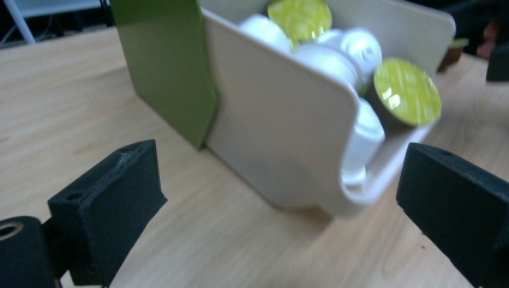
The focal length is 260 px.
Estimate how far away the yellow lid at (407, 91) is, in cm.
17.7
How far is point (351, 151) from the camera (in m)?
0.13
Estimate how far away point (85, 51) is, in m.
0.35
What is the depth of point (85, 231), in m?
0.06
